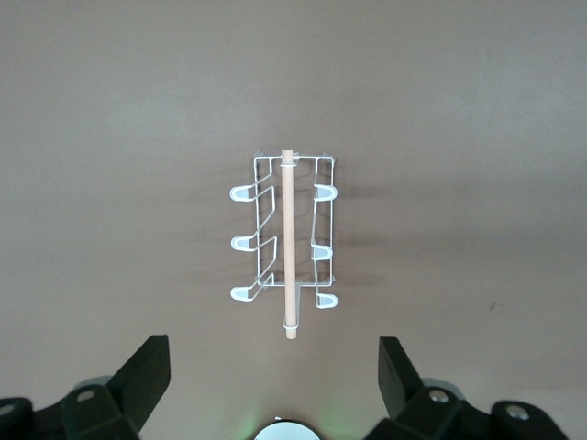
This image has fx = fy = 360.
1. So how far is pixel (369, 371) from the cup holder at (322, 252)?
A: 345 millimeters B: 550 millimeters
A: 345 millimeters
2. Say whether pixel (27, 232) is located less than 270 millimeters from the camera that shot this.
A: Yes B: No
B: No
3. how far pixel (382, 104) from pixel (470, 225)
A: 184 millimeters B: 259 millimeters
B: 259 millimeters
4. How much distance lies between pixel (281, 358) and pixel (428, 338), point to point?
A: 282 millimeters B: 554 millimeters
A: 282 millimeters
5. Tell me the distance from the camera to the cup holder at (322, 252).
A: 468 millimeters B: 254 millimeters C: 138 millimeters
A: 468 millimeters
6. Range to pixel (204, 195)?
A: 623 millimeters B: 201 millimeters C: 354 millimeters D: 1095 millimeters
A: 623 millimeters
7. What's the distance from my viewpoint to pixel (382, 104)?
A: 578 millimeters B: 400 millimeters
A: 578 millimeters
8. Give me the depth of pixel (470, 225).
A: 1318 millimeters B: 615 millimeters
B: 615 millimeters
